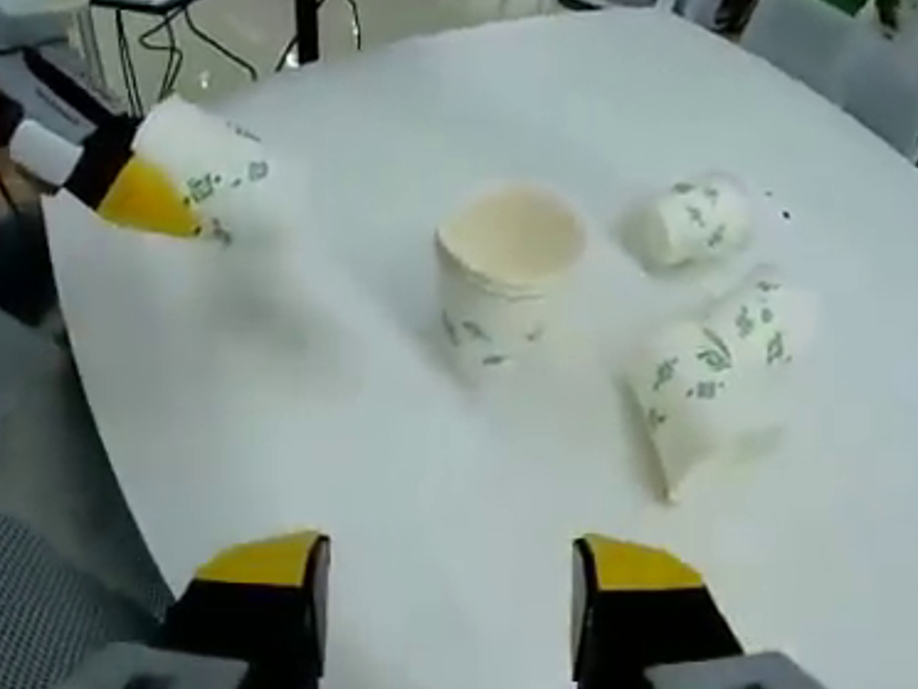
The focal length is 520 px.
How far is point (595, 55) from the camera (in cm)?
69.6
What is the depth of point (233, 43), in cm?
240.9
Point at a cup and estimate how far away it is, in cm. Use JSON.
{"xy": [507, 248], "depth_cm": 23.2}
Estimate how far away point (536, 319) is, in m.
0.247
